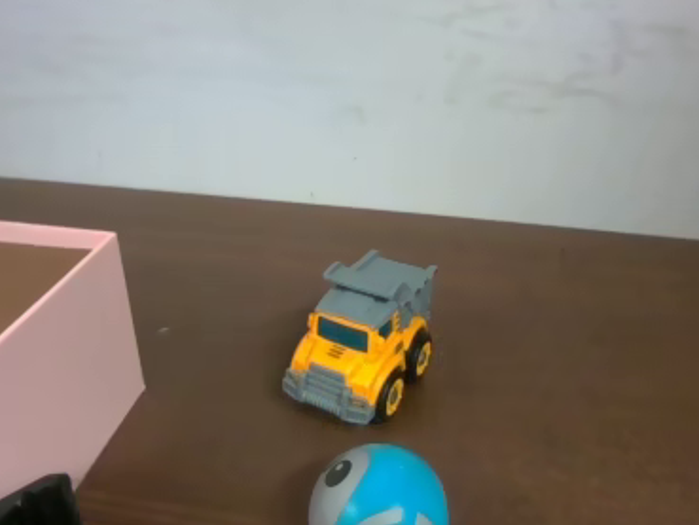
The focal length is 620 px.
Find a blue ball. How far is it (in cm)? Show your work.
Location: (379, 512)
Edges: (309, 517), (448, 517)
Span in the image = 448 - 309 = 139 px
Actual span ≈ 5.6 cm
Distance = focal length × actual span / span in the image = 620 × 5.6 / 139 = 25.0 cm
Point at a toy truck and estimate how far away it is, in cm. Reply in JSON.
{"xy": [364, 353], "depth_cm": 33.7}
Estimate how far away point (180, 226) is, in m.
0.57
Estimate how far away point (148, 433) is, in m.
0.34
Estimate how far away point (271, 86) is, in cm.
57.8
